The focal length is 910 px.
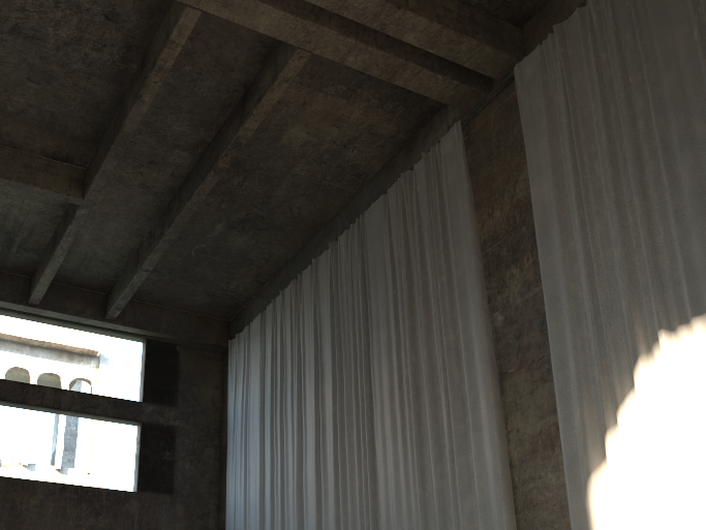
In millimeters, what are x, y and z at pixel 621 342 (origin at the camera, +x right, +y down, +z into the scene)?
(2609, 756, 8834)

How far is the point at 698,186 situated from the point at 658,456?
2.48 m

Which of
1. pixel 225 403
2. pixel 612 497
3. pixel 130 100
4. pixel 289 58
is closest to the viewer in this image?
pixel 612 497

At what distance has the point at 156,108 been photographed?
42.6ft

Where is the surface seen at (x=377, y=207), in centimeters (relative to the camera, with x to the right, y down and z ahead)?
(37, -85, 1381)

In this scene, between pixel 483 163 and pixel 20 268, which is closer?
pixel 483 163

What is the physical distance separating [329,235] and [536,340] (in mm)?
6016

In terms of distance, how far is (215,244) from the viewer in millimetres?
16097

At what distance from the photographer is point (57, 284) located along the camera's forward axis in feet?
56.0

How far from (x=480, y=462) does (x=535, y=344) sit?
1476mm

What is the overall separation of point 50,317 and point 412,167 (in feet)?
25.0

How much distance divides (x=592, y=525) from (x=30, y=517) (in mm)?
10461

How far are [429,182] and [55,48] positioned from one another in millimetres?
5133

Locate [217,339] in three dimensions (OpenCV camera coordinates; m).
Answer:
(-2.74, 1.51, 18.31)

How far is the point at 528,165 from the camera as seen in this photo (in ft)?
35.5

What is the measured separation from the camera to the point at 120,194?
14.7 m

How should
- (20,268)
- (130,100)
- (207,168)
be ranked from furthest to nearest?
(20,268) > (207,168) > (130,100)

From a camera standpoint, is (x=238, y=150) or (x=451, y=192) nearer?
(x=451, y=192)

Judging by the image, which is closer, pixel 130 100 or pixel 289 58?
pixel 289 58

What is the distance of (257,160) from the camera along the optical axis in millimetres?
14074

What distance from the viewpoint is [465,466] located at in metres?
10.4

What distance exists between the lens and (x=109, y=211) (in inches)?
594

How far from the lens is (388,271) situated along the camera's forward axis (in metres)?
13.1
